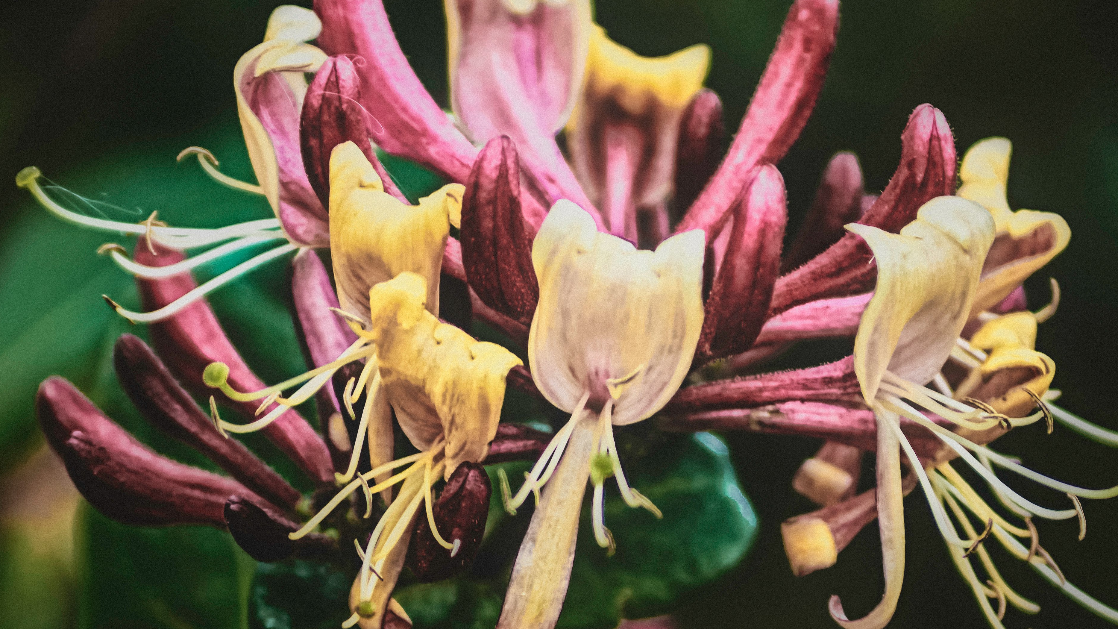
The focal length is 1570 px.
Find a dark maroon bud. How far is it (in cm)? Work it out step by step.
Position in the image: (126, 466)
Edges: (35, 408), (220, 525)
Apparent size = √((220 - 35)² + (525 - 408)²) = 219 px
Physical size ≈ 1.4 cm
Depth = focal length × physical size / apparent size = 1570 × 1.4 / 219 = 10.0 cm
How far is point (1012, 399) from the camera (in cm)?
9.9
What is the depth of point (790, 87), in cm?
10.9
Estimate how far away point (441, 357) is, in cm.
8.7
